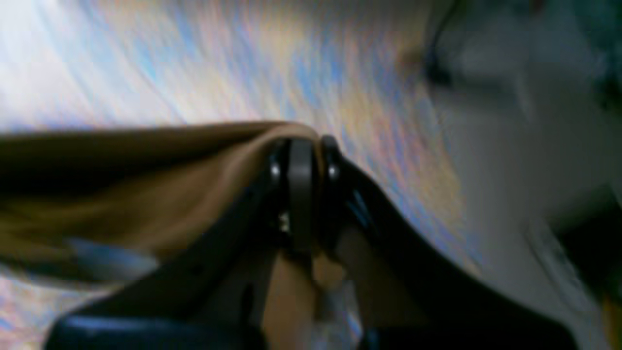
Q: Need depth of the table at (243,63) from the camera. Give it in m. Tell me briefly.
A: The table at (243,63) appears at a camera distance of 0.404m.
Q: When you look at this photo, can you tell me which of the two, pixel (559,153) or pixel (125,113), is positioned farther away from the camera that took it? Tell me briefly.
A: Seen from the camera, of pixel (559,153) and pixel (125,113) the further one is pixel (559,153).
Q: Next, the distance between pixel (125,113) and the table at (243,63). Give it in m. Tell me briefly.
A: The vector from pixel (125,113) to the table at (243,63) has a length of 0.174m.
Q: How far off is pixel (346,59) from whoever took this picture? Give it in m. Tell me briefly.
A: From where the picture was taken, pixel (346,59) is about 0.447m away.
